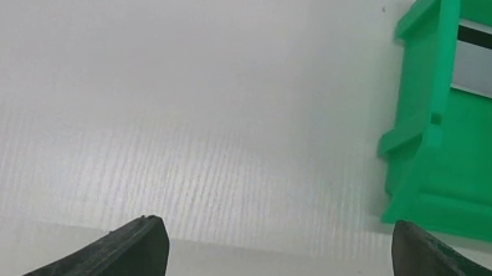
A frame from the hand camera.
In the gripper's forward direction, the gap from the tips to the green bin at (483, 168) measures 15 cm.
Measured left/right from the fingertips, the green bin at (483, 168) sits 14 cm to the right.
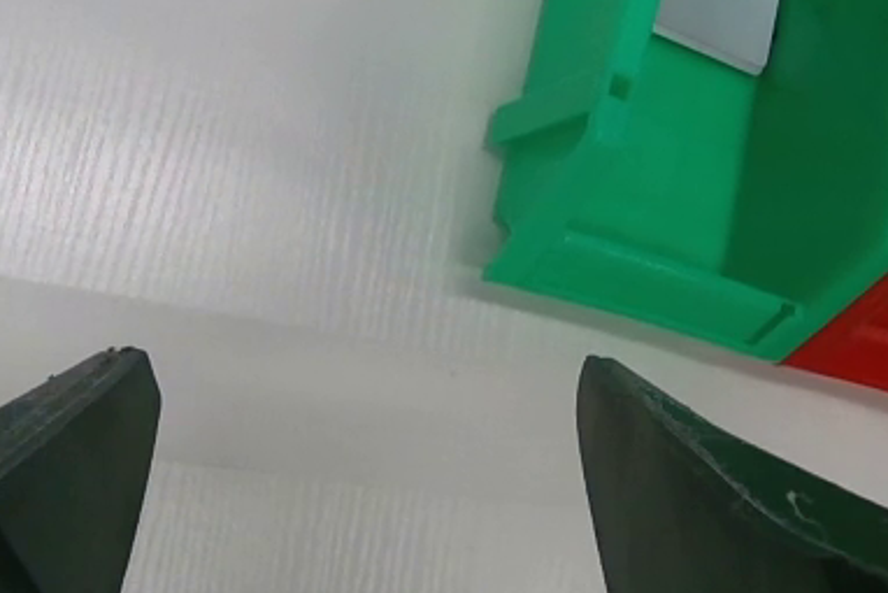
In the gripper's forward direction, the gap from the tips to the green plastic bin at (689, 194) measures 16 cm.
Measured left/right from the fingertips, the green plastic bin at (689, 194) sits 12 cm to the right.
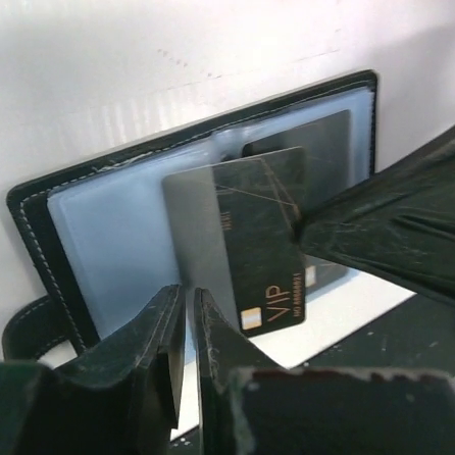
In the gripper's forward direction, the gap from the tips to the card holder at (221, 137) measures 4 cm.
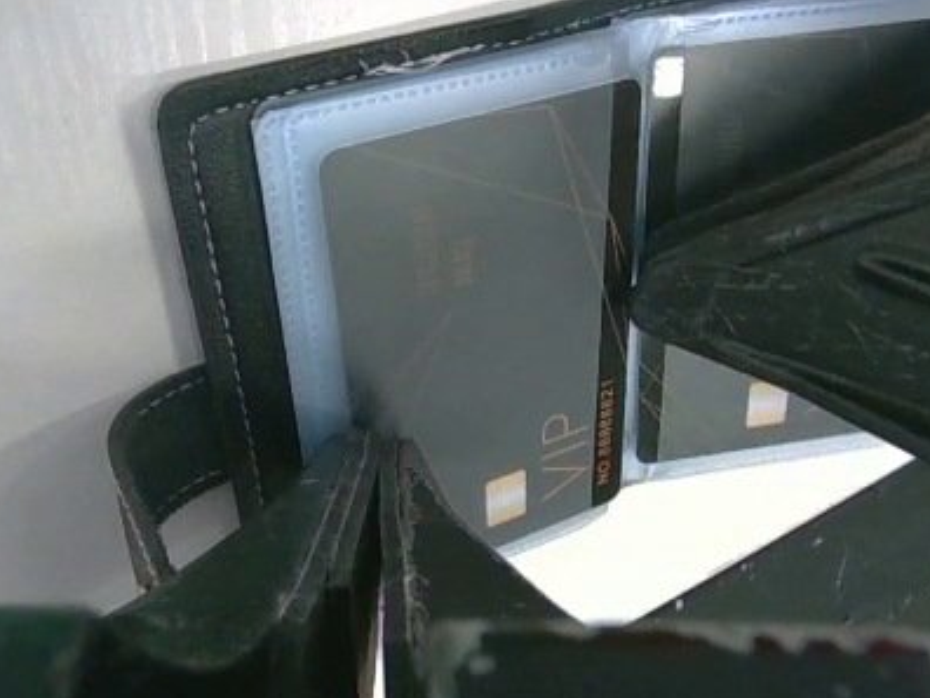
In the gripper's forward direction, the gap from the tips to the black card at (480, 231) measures 2 cm.
